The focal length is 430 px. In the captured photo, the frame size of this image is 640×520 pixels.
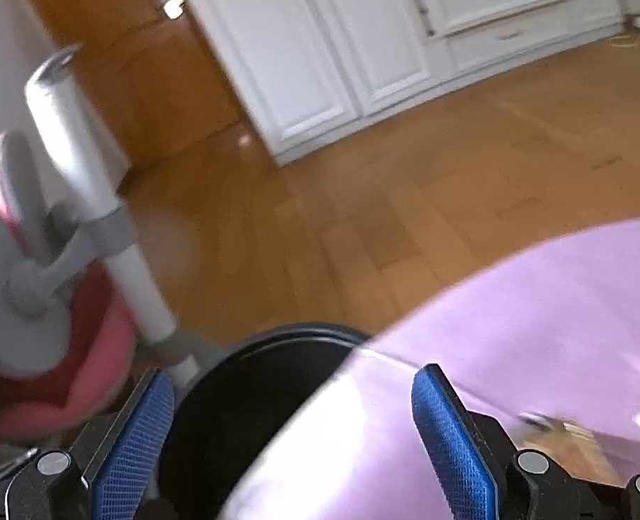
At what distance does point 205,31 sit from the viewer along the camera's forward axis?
62.51 inches

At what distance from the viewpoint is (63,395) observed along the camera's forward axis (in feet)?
2.131

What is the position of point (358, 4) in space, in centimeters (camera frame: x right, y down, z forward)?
(17.8, -108.4, 162.5)

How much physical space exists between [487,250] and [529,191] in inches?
11.32

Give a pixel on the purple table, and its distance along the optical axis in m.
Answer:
[531,309], 0.247 m

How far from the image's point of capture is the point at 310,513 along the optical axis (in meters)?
0.203

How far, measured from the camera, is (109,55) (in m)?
2.538

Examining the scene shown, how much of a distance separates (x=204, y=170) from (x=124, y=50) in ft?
3.785

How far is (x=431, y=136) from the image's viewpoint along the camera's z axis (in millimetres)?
1669

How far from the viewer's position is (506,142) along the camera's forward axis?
142.8cm

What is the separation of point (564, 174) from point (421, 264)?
55.7 centimetres

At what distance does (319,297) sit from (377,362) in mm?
936

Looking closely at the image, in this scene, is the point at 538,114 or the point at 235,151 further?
the point at 235,151

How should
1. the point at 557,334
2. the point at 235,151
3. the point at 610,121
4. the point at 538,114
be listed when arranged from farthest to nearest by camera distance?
the point at 235,151, the point at 538,114, the point at 610,121, the point at 557,334

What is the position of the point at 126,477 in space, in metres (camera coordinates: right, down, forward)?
(-0.041, 0.046, 0.078)

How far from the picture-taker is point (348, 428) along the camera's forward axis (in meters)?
0.237

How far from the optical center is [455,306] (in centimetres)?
27.2

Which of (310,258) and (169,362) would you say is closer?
(169,362)
